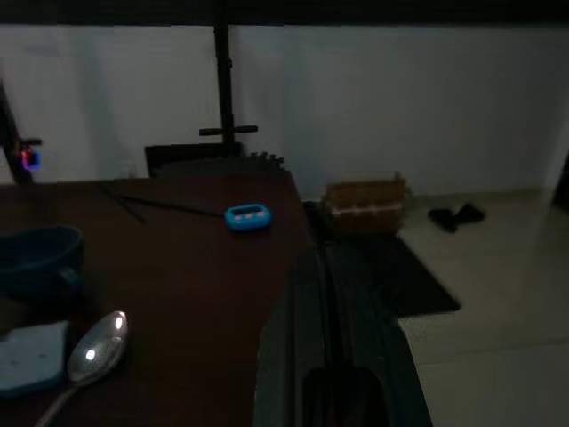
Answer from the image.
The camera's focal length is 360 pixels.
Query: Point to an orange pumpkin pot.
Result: I can't answer that: there isn't an orange pumpkin pot in the photo.
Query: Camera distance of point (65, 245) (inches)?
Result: approx. 16.3 inches
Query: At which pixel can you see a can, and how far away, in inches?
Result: This image doesn't seem to have a can in it.
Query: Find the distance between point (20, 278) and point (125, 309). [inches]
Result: approx. 4.0 inches
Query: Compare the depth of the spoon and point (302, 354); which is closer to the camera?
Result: point (302, 354)
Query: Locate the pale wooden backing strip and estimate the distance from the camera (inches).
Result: I don't see the pale wooden backing strip anywhere in the frame.
